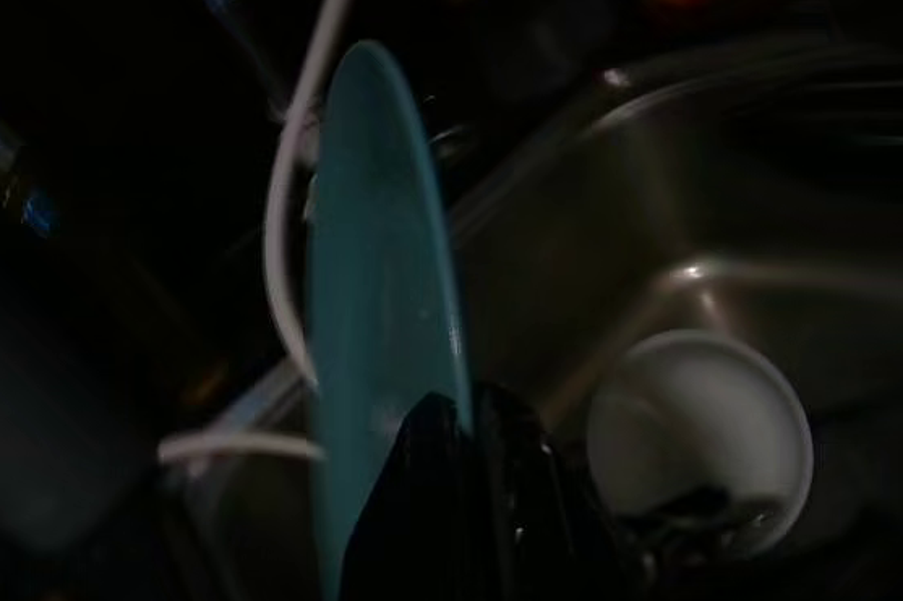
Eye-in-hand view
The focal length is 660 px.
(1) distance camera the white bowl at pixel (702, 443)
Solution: The white bowl at pixel (702, 443) sits about 18.0 in away.
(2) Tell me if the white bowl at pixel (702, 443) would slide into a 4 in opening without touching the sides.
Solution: No
